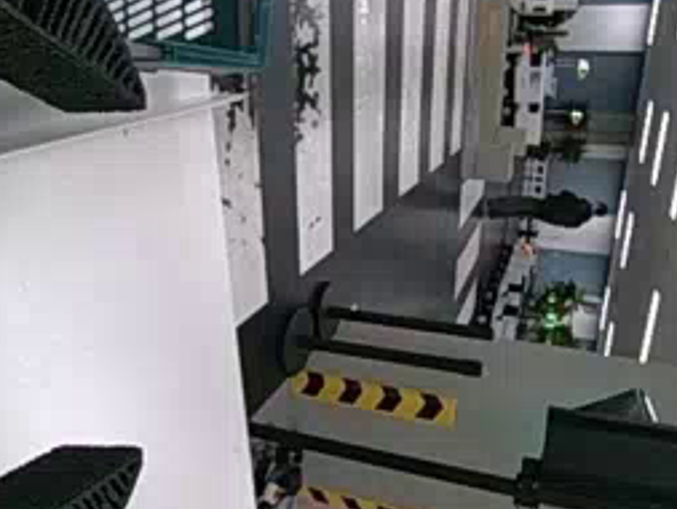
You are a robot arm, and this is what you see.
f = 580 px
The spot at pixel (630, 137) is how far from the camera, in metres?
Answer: About 13.712 metres.
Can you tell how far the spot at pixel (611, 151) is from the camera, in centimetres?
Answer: 1390.3 centimetres.
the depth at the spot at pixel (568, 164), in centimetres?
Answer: Estimated at 1430.3 centimetres.
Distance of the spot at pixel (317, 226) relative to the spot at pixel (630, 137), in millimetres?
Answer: Roughly 13198 millimetres in a straight line.
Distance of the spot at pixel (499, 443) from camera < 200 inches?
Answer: Yep
